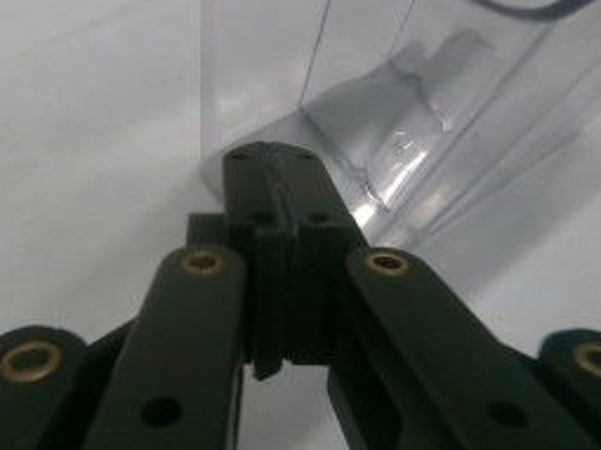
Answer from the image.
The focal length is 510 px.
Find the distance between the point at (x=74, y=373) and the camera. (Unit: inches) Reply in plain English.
The camera is 2.3 in from the point at (x=74, y=373).
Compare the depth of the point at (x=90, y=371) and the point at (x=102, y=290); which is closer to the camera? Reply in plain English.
The point at (x=90, y=371), by the look of it.
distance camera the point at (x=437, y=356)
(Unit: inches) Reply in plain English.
2.5 in, roughly.
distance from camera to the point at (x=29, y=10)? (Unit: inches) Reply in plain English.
Somewhere near 6.7 in.
